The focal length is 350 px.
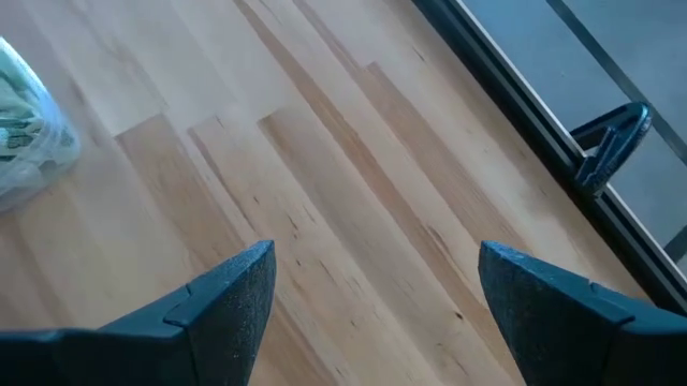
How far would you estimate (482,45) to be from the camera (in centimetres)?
30.3

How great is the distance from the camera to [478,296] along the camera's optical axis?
267 mm

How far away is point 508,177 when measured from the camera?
11.59 inches

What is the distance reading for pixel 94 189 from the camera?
23.9 centimetres

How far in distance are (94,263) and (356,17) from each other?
27.8cm

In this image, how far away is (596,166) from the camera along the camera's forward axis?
11.05 inches

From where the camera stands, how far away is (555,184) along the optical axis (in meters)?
0.300

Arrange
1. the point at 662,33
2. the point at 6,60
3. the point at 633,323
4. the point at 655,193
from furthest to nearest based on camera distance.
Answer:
the point at 662,33 → the point at 655,193 → the point at 6,60 → the point at 633,323

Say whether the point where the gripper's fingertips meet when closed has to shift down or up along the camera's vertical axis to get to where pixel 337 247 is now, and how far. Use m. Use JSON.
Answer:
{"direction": "down", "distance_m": 0.021}

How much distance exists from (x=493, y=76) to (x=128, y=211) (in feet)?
0.998

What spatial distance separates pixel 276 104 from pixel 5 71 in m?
0.160

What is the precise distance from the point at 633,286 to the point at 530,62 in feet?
4.518

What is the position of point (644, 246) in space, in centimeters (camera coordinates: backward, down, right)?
(-28.0, 4.2, 23.9)

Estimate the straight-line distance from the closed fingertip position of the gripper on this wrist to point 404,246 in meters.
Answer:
0.162

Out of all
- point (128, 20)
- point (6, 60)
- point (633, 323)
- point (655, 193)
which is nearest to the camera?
point (633, 323)

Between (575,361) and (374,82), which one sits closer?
(575,361)

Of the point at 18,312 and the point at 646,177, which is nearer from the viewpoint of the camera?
the point at 18,312

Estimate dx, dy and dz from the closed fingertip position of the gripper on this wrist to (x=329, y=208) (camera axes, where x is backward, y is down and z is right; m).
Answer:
(-0.154, -0.008, -0.026)

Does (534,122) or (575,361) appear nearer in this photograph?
(575,361)

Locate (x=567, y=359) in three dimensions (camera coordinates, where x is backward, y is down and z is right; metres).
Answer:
(-0.071, 0.034, 0.045)

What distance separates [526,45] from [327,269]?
1551 mm

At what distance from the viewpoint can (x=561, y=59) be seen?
145.1 cm

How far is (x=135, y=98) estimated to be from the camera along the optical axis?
258 millimetres

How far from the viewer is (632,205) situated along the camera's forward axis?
1.344 m

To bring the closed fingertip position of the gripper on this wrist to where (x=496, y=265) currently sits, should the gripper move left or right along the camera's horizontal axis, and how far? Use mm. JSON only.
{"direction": "right", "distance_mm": 30}

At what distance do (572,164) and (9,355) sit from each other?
1.107 ft

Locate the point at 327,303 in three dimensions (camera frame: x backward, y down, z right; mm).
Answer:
(-248, 78, -16)
